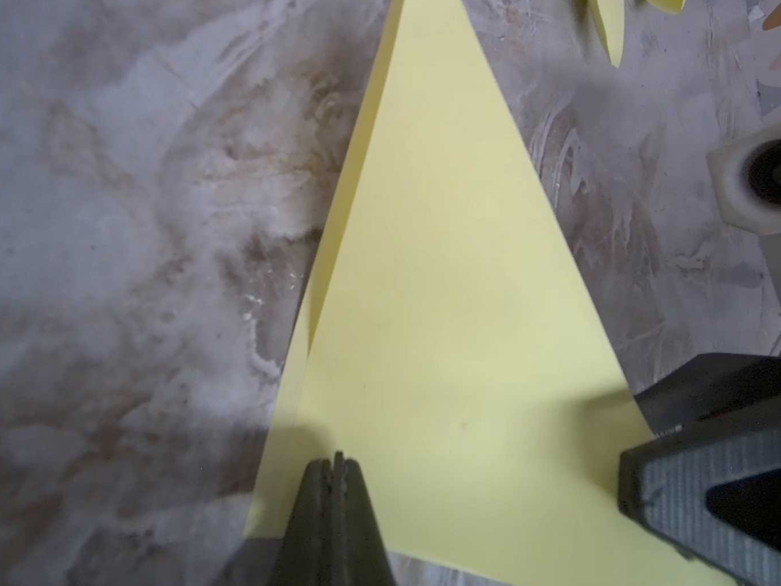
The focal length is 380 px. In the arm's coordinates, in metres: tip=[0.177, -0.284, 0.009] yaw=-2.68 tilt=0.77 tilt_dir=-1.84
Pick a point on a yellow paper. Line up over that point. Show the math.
Yellow paper: pixel (451, 373)
Going straight down, the gripper lands at: (327, 469)
Error right in the picture ≈ 0.036 m
Error up in the picture ≈ 0.020 m
Picture right, in the arm's axes = (cos(yaw), sin(yaw)) = (cos(-2.68), sin(-2.68)) = (-0.895, -0.445)
Picture up, in the arm's axes = (-sin(yaw), cos(yaw)) = (0.445, -0.895)
Move = error right × picture right + error up × picture up = 0.036 × (-0.895, -0.445) + 0.020 × (0.445, -0.895) = (-0.023, -0.034) m
New position = tip + move = (0.177, -0.284) + (-0.023, -0.034) = (0.154, -0.318) m
Length of the move = √((-0.023)² + (-0.034)²) = 0.041 m
Already lined up (within 0.02 m)? 0.041 ≥ 0.02, so no
